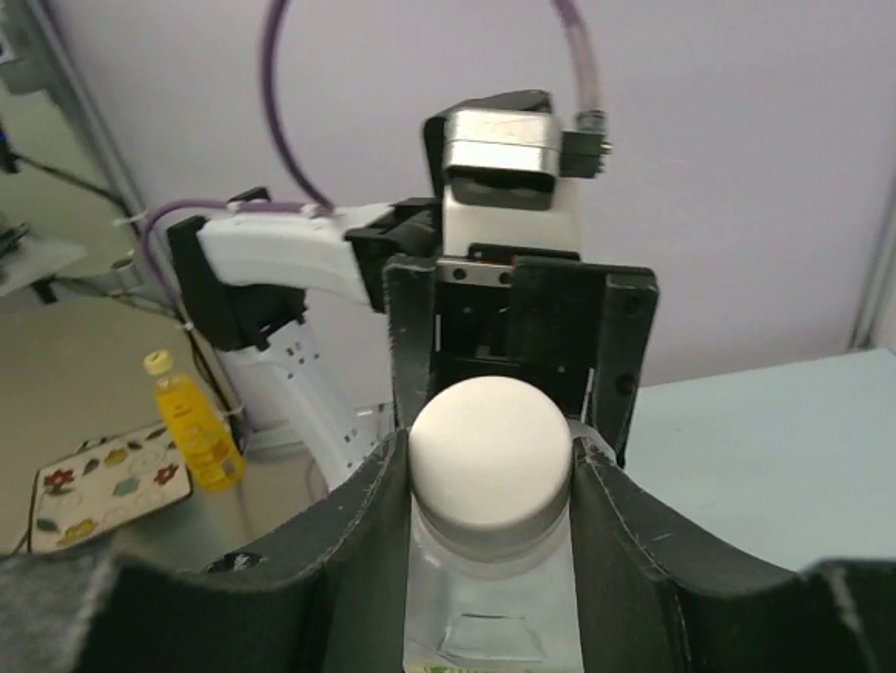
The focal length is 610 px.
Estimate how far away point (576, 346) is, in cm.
27.2
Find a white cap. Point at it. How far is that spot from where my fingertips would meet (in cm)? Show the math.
Where the fingertips would meet: pixel (495, 443), depth ≈ 14.9 cm
White cap: pixel (491, 440), depth ≈ 14.3 cm
Ahead = object depth − fingertip depth = 14.3 − 14.9 = -0.6 cm
Right of the fingertips ≈ -0.1 cm
Down from the fingertips ≈ -0.1 cm
Total distance = √(ahead² + right² + down²) = √((-0.6)² + (-0.1)² + (-0.1)²) = 0.6 cm
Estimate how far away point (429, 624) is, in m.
0.181
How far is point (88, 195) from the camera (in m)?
0.719
